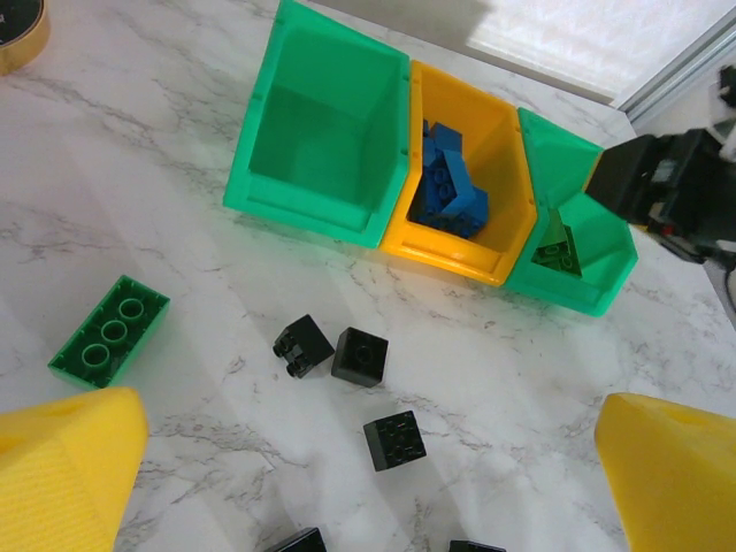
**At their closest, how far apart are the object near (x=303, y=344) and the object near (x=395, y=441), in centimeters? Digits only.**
5.1

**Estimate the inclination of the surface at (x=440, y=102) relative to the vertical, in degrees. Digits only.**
2

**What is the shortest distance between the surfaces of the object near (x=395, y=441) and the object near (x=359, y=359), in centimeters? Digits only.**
2.2

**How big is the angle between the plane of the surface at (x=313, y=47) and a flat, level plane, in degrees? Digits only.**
89

